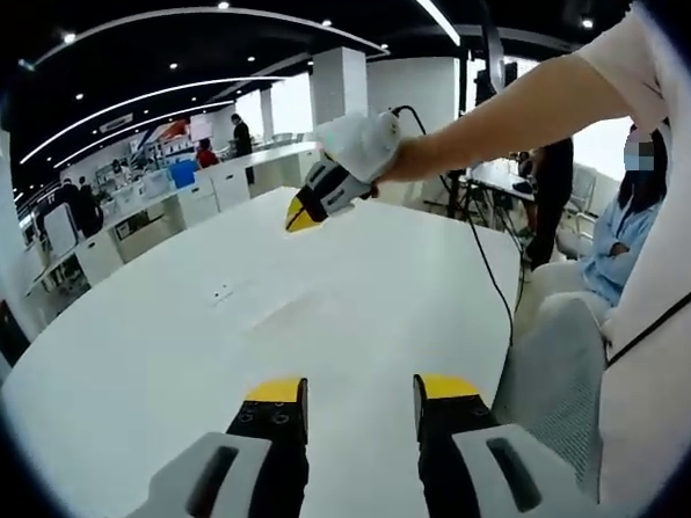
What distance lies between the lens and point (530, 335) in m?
0.318

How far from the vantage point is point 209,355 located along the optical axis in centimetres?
38.5

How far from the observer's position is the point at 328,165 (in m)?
0.293

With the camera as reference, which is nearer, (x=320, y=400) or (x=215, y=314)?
(x=320, y=400)

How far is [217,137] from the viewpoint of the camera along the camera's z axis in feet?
16.832

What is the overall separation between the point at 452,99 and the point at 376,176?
13.104ft

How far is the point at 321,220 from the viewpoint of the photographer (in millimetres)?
318

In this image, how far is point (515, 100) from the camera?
16.6 centimetres

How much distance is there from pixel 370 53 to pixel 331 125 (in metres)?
4.439

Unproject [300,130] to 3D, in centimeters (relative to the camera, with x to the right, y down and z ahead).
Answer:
(-94.4, -264.7, 449.1)

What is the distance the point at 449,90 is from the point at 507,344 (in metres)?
4.037

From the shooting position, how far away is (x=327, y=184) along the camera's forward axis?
30.0cm

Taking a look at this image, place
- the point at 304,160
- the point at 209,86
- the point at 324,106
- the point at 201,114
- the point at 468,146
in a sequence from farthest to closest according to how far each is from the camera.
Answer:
the point at 201,114 → the point at 209,86 → the point at 324,106 → the point at 304,160 → the point at 468,146

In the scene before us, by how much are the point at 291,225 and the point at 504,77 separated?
1357mm

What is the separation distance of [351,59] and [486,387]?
4.283 m

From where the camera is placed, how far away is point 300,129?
4.477 m

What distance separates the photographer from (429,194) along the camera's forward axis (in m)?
2.656

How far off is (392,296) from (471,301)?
17.1cm

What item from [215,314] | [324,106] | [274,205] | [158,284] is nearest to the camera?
[215,314]

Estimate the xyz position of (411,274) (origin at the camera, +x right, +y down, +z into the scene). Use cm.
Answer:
(15.3, 3.5, 55.9)

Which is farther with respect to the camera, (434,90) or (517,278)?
(434,90)

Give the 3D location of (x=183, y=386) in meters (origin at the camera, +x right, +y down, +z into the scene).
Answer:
(-0.293, 0.224, 0.321)
